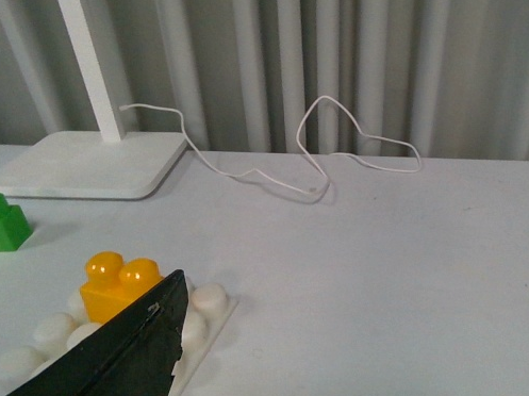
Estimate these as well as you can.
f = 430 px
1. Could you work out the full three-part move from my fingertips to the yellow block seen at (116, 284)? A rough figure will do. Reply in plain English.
15 cm to the left, 14 cm down and 15 cm forward in the gripper frame.
